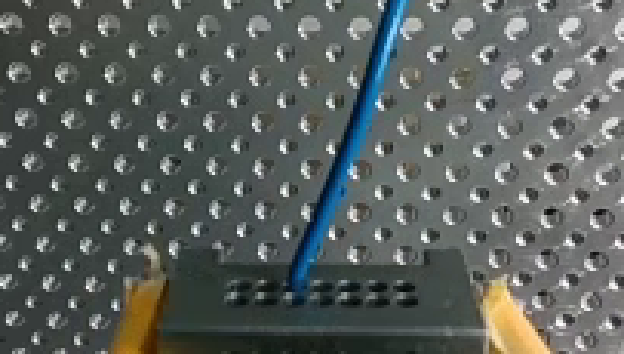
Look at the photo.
<question>So how far is point <613, 118> from point <573, 330>?
A) 6.5 cm
B) 2.8 cm
C) 10.0 cm
D) 4.3 cm</question>
<answer>C)</answer>
<question>Point <90, 352> is how far from the camera?
A) 43.5 cm
B) 63.9 cm</question>
<answer>A)</answer>
<question>distance point <358, 23> and point <444, 198>
A) 13.0 cm
B) 5.2 cm
C) 8.3 cm
D) 3.3 cm</question>
<answer>C)</answer>
<question>Please tell me the depth of point <444, 198> as seen from the camera.
A) 38.7 cm
B) 94.0 cm
C) 60.3 cm</question>
<answer>A)</answer>
<question>What depth does the camera see point <358, 23> at?
A) 25.7 cm
B) 36.1 cm</question>
<answer>B)</answer>
<question>Using depth, how far is point <93, 47> from point <379, 143>?
A) 12.3 cm
B) 19.8 cm</question>
<answer>A)</answer>
<question>Need depth of point <573, 330> from the camera.
A) 76.7 cm
B) 40.9 cm</question>
<answer>B)</answer>
<question>Need depth of point <379, 143> from the camera.
A) 38.0 cm
B) 12.4 cm
C) 18.0 cm
D) 26.1 cm</question>
<answer>A)</answer>
